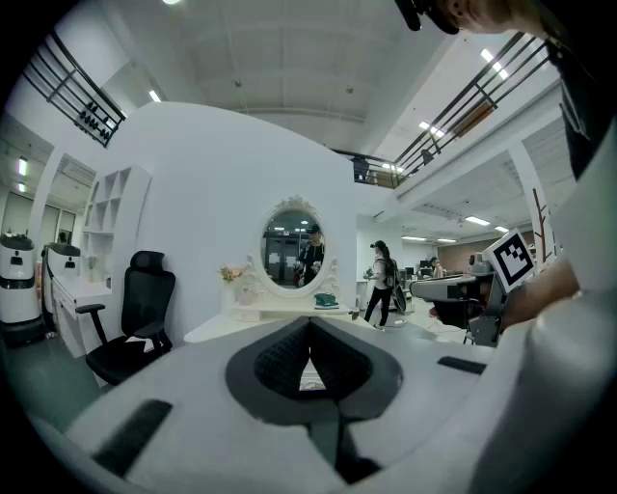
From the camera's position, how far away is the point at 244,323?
763mm

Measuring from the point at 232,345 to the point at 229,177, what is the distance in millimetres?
1293

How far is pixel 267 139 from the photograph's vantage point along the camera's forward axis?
1126 millimetres

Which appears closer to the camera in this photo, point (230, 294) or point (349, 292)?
point (230, 294)

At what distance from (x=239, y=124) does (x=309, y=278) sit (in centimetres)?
160.0

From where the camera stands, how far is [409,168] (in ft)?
10.215

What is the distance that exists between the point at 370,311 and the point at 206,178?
3233mm

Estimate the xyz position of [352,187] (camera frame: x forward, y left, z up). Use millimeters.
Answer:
(1162, -372, 494)

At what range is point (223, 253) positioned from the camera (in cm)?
95.5

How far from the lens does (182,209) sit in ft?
3.153

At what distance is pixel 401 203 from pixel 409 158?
1.279m

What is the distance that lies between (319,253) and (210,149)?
4.493 ft

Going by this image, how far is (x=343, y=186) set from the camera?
114.5 cm

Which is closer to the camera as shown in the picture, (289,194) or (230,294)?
(230,294)

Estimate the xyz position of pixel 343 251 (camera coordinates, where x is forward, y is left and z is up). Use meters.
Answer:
(1.065, -0.261, -0.041)

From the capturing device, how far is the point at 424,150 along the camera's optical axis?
2599 millimetres

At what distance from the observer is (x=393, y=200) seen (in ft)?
10.473

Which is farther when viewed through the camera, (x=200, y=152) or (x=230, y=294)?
(x=200, y=152)

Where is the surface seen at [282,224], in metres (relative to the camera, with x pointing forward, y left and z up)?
(1.061, 0.189, 0.159)

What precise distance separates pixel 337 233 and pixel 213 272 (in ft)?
3.143

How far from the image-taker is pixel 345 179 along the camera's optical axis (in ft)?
3.808
